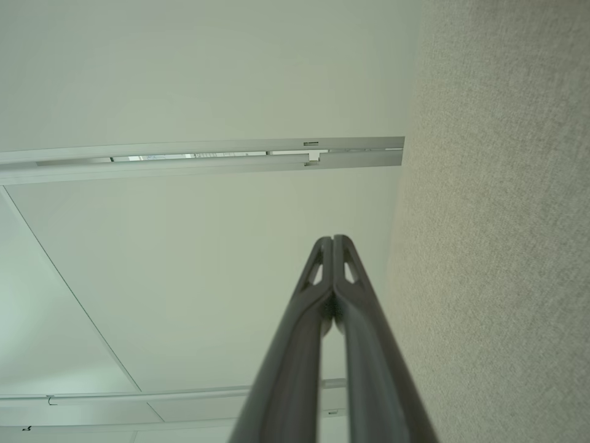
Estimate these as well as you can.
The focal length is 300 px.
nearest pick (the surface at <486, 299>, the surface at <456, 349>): the surface at <486, 299>
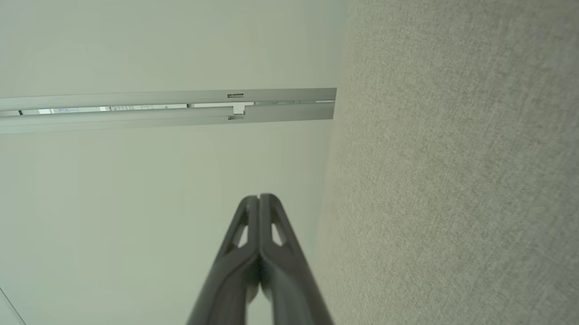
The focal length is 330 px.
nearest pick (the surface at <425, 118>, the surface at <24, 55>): the surface at <425, 118>
